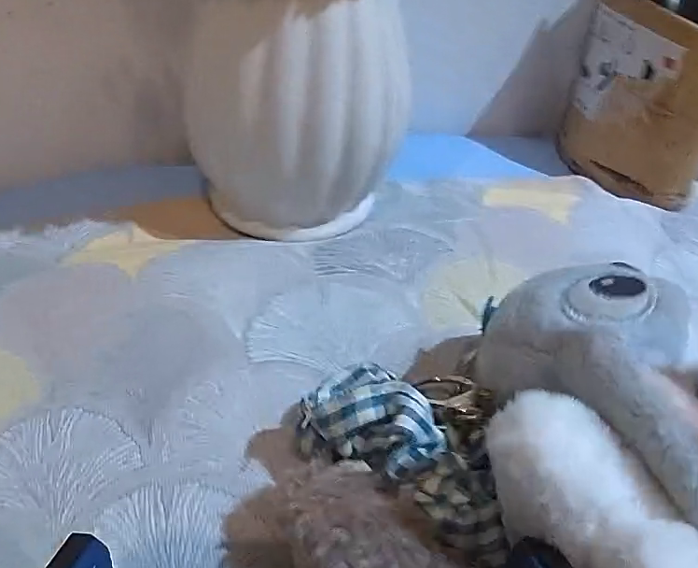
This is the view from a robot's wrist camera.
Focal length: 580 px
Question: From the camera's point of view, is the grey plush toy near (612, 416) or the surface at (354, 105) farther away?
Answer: Probably the surface at (354, 105).

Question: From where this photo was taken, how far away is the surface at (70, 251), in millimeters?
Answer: Looks like 216 millimeters.

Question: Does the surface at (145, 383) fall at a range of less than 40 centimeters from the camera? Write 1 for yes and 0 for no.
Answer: 1

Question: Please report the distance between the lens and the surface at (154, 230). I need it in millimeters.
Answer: The surface at (154, 230) sits about 234 millimeters away.

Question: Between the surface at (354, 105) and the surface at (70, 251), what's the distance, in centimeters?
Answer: Best guess: 12.6 centimeters.

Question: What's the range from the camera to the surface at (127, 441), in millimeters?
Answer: I'd estimate 153 millimeters.

